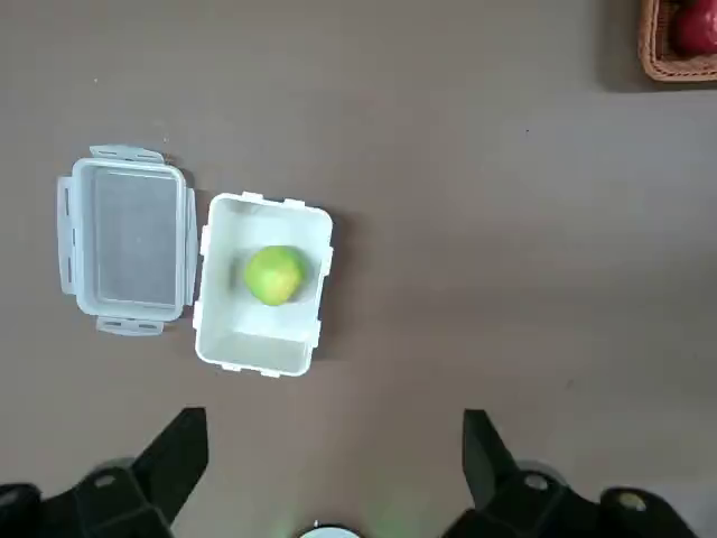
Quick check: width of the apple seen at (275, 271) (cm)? 8.5 centimetres.
